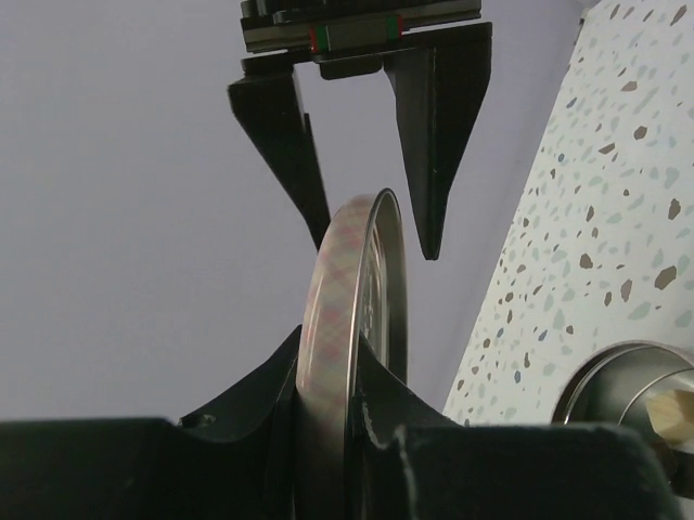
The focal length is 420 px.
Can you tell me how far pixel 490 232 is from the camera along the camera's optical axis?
0.661 meters

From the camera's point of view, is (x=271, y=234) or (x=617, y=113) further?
(x=271, y=234)

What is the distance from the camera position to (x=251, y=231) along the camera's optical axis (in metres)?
0.612

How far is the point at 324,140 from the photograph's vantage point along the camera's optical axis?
2.038ft

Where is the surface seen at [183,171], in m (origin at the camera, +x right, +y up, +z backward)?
(-0.241, 0.130, -0.596)

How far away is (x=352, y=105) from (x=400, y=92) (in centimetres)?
47.5

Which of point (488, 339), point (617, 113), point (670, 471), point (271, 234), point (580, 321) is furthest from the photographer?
point (271, 234)

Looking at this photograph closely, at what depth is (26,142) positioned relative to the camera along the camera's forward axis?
0.569 meters

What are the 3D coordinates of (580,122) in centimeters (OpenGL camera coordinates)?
(29.3, 18.1, -54.0)

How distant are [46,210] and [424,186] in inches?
24.13

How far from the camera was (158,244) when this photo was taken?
1.954 ft

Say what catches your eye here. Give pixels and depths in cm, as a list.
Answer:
- round lid (349, 326): 9.2 cm

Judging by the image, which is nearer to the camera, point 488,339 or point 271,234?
point 488,339

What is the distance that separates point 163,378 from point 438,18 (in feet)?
1.993

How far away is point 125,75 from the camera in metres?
0.582

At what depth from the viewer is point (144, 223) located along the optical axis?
592 mm

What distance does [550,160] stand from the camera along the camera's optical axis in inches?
22.98

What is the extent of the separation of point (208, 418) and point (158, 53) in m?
0.656
